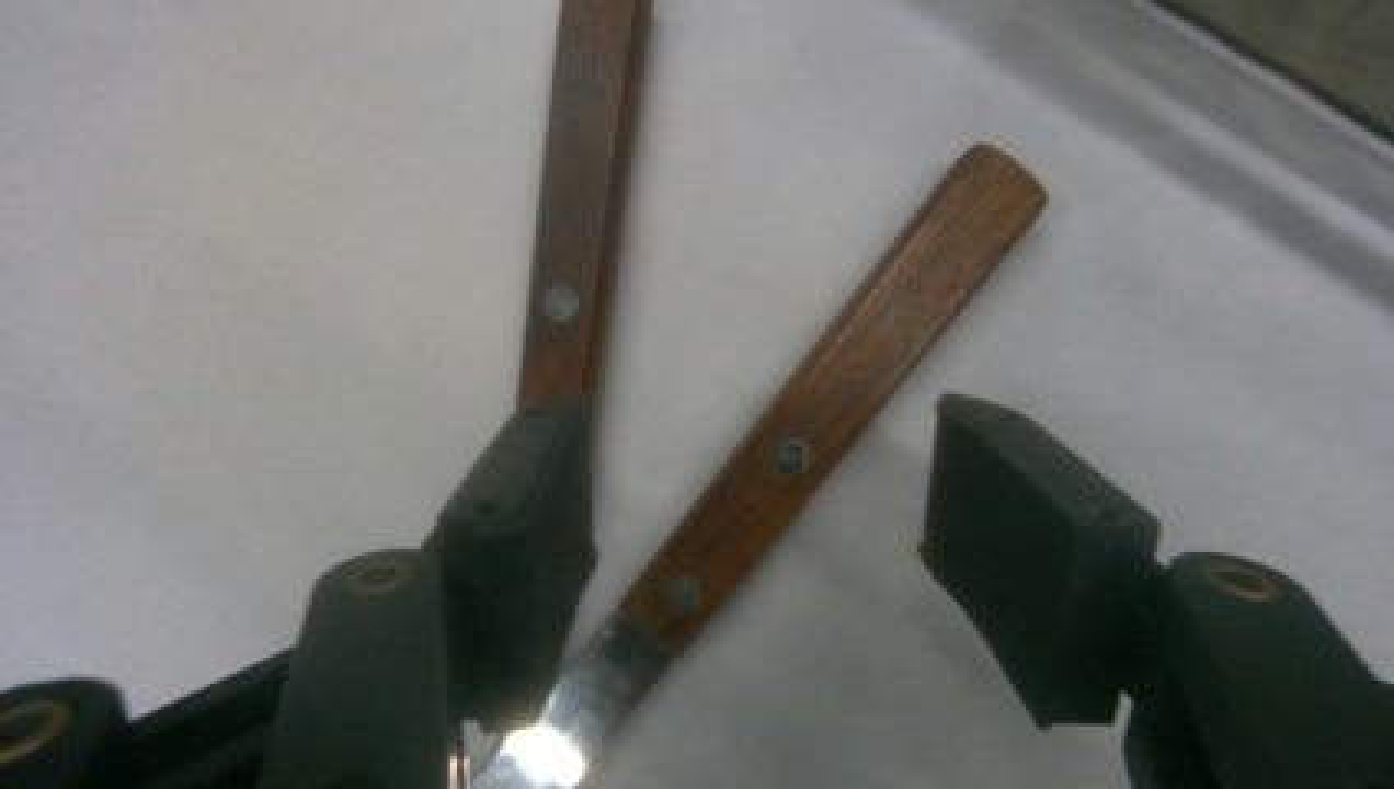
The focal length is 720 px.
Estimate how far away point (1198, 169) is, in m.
0.123
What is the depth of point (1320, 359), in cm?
11.8
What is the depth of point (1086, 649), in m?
0.070
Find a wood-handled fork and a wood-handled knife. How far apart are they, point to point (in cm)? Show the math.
Wood-handled fork: pixel (576, 215), depth ≈ 12.4 cm
Wood-handled knife: pixel (823, 412), depth ≈ 11.7 cm
Gap in the image plane ≈ 5.4 cm
Depth gap = 12.4 - 11.7 = 0.7 cm
Distance = sqrt(gap in the image plane^2 + depth gap^2) = sqrt(5.4^2 + 0.7^2) = 5.4 cm
